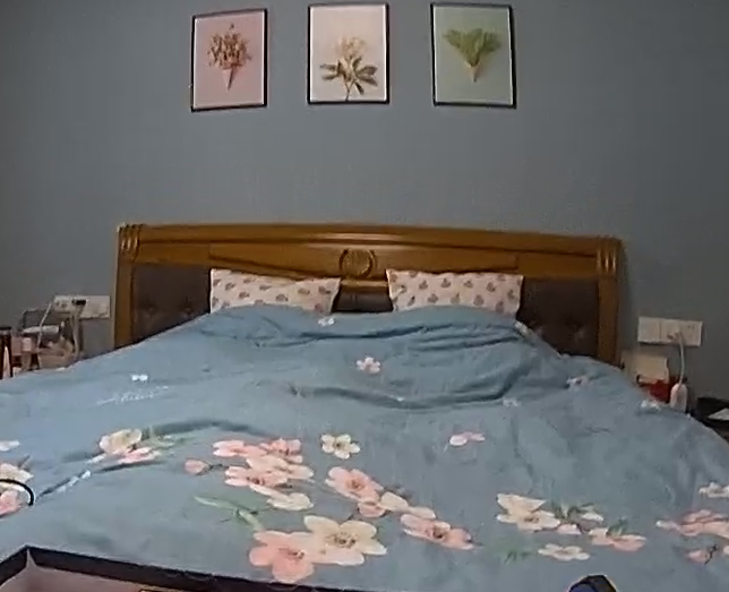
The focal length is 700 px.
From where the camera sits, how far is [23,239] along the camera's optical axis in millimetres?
2674

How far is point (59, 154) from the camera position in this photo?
2.645 m

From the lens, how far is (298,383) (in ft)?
4.818

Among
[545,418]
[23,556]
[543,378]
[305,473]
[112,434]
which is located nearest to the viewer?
[23,556]

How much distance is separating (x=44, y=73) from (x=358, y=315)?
5.683 feet

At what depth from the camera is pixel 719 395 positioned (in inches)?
92.98

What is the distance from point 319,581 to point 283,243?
6.387 ft

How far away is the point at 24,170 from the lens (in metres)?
2.666

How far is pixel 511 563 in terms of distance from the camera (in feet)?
2.187

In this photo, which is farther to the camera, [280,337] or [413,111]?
[413,111]

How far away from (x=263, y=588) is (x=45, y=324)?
8.429 feet

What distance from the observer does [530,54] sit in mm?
2414

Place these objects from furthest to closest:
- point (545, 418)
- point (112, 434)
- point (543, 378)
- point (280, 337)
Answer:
point (280, 337), point (543, 378), point (545, 418), point (112, 434)

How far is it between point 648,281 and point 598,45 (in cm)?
88.0

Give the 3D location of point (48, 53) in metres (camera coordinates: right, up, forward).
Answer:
(-1.307, 1.087, 2.645)

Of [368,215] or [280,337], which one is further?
[368,215]

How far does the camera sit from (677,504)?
91.8cm

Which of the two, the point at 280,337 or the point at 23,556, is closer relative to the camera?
the point at 23,556

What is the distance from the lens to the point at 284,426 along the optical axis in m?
1.052

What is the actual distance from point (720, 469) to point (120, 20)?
263.5 centimetres

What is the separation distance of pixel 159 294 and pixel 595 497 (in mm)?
1904

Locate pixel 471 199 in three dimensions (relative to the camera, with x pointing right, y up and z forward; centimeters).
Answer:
(38.3, 34.6, 245.5)

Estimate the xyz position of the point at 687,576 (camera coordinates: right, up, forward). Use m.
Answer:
(0.353, -0.281, 0.639)
